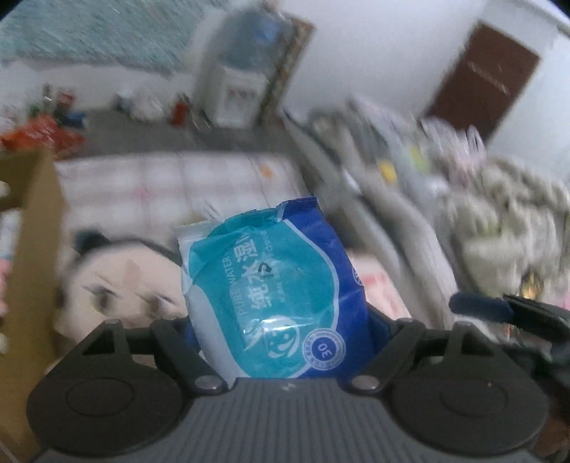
Q: Quick check: how far is point (433, 269) from point (450, 219)?
(A) 25cm
(B) 16cm
A: B
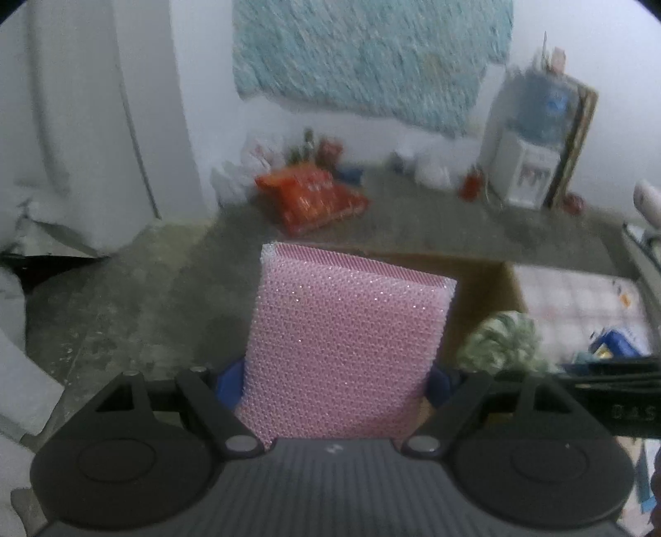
Q: Quick check: how far is point (96, 360) from point (203, 186)?
(A) 145cm
(B) 81cm
(C) 259cm
(D) 45cm
A: B
